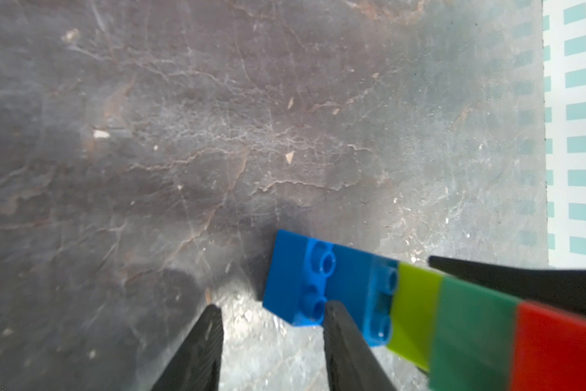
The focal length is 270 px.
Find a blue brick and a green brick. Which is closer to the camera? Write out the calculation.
Blue brick: pixel (302, 268), depth ≈ 10.8 cm
Green brick: pixel (477, 312), depth ≈ 7.6 cm
Depths: 7.6 < 10.8
Answer: green brick
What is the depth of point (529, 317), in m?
0.064
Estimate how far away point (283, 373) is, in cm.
12.5
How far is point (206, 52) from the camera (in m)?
0.107
